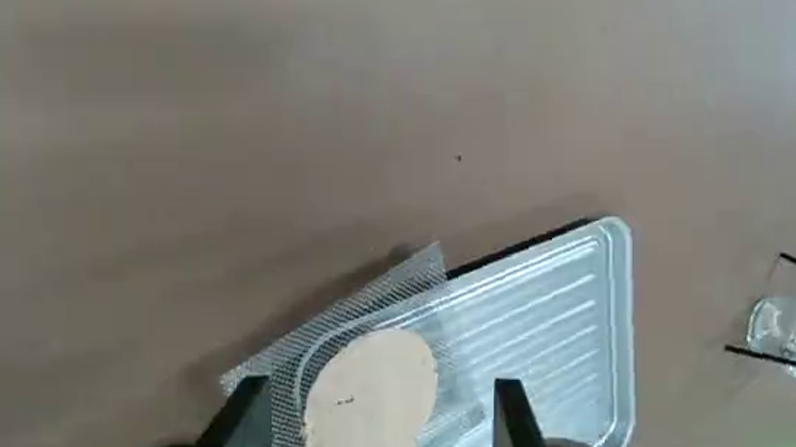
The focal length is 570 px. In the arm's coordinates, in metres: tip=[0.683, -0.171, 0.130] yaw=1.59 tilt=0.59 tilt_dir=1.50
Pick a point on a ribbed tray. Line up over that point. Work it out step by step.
Ribbed tray: pixel (530, 326)
Going straight down, the gripper lands at: (244, 286)
Gap right in the picture ≈ 0.185 m
Gap up in the picture ≈ -0.060 m
Picture right, in the arm's axes = (cos(yaw), sin(yaw)) = (cos(1.59), sin(1.59)) = (-0.019, 1.000)
Picture up, in the arm's axes = (-sin(yaw), cos(yaw)) = (-1.000, -0.019)
Move = gap right × picture right + gap up × picture up = 0.185 × (-0.019, 1.000) + (-0.060) × (-1.000, -0.019) = (0.056, 0.186) m
New position = tip + move = (0.683, -0.171) + (0.056, 0.186) = (0.739, 0.015) m
Length of the move = √(0.056² + 0.186²) = 0.194 m
Lined up to begin with (within 0.02 m)? 0.194 ≥ 0.02, so no
